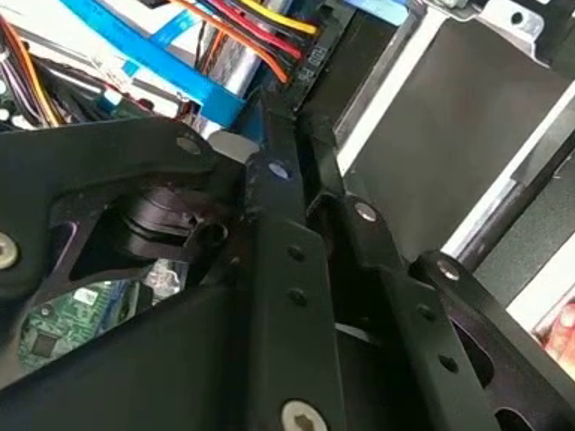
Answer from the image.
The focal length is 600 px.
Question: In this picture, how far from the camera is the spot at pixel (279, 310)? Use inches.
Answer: Maybe 3.1 inches.

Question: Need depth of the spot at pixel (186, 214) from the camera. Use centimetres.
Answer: 11.1 centimetres from the camera.

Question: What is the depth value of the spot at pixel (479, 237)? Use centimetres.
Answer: 17.9 centimetres, roughly.

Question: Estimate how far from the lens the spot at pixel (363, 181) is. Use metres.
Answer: Looks like 0.315 metres.

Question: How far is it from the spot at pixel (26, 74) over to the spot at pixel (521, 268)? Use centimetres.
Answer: Roughly 20.1 centimetres in a straight line.

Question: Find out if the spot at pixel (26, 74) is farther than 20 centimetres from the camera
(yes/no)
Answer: yes

